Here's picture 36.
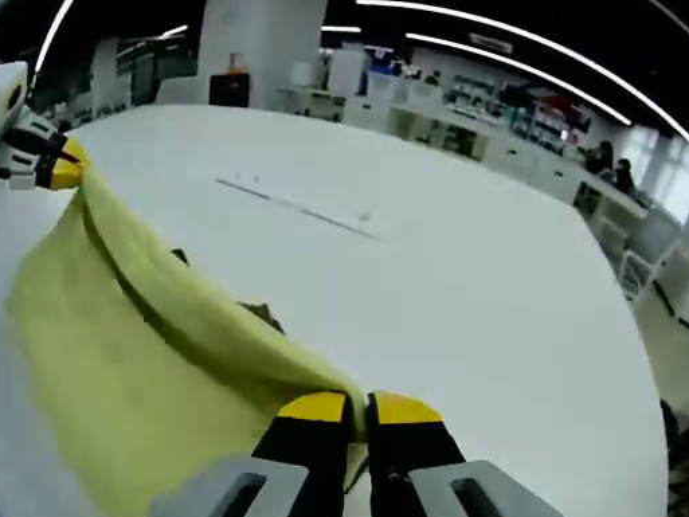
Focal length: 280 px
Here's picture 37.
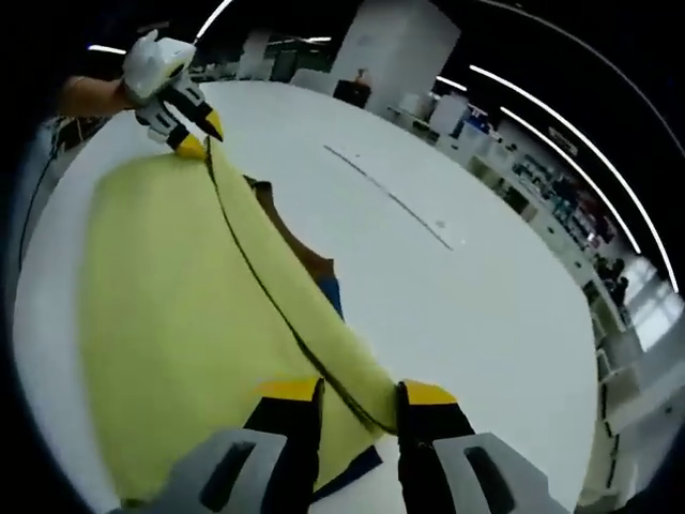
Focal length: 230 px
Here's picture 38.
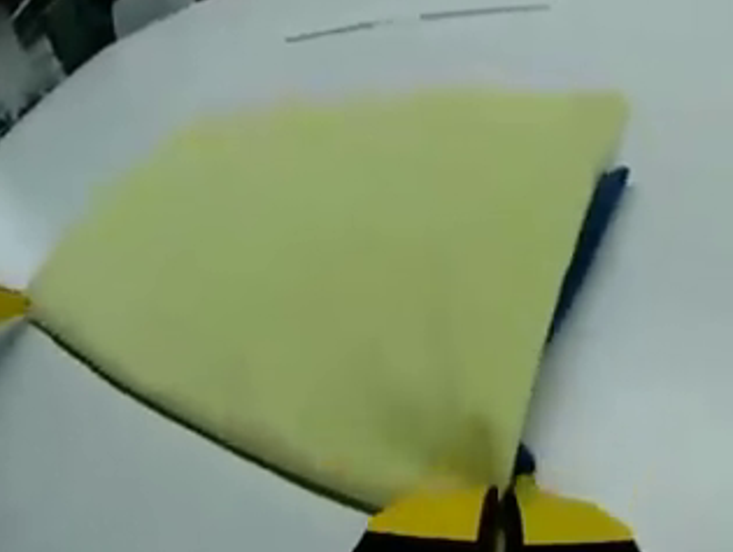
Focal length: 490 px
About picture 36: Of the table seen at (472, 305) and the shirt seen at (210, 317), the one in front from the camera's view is the shirt.
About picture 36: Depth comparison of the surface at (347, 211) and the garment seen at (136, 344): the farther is the surface at (347, 211).
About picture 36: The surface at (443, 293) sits 10.8in from the camera.
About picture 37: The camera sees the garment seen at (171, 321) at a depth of 3.9in.
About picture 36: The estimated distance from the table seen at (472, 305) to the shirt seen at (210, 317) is 9.3in.
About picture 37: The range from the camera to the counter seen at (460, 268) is 9.7in.
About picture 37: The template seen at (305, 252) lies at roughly 6.9in from the camera.
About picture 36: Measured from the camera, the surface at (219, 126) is 29.2in away.
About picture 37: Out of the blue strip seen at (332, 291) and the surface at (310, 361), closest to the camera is the surface at (310, 361).
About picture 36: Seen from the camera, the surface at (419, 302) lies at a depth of 10.2in.
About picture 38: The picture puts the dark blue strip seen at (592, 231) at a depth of 6.2in.
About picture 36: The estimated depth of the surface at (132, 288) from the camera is 7.3in.
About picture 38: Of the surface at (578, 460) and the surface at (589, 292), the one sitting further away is the surface at (589, 292).
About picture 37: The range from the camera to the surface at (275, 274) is 5.7in.
